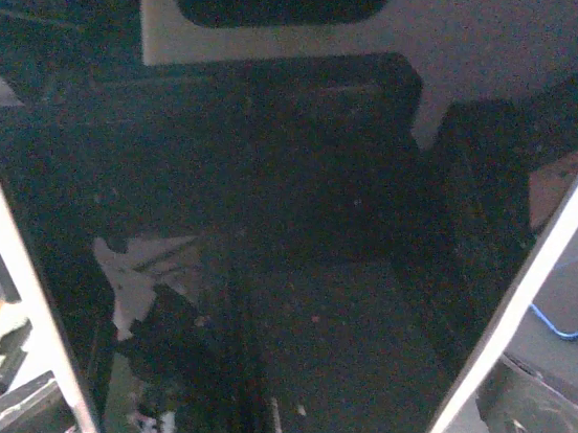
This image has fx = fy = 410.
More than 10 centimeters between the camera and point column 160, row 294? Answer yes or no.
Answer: no
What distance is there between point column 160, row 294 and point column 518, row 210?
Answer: approx. 6.0 centimeters
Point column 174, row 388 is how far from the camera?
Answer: approx. 7.4 centimeters
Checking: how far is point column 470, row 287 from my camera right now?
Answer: approx. 6.8 centimeters
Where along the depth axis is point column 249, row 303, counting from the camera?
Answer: approx. 7.2 centimeters
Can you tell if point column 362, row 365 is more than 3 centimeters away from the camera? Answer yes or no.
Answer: yes
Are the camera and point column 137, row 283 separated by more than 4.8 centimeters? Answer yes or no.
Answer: yes
